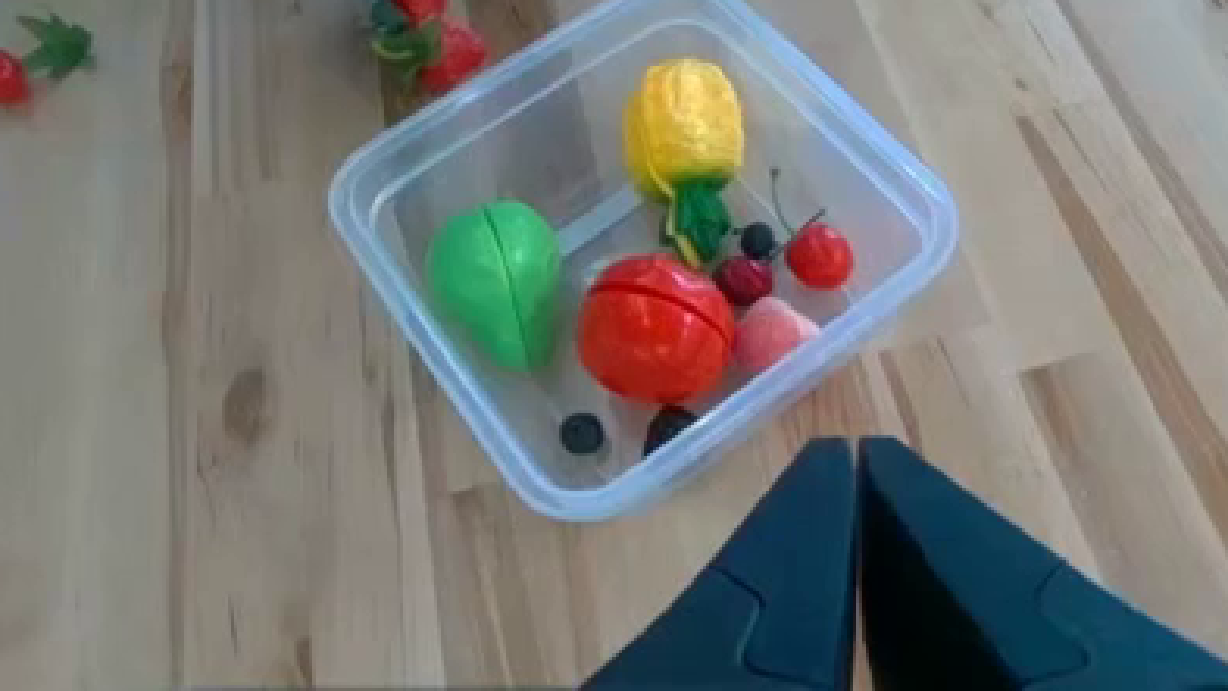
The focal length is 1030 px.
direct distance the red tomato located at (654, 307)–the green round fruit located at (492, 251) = 7 cm
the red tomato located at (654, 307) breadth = 5 cm
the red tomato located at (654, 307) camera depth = 35 cm
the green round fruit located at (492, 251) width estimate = 5 cm
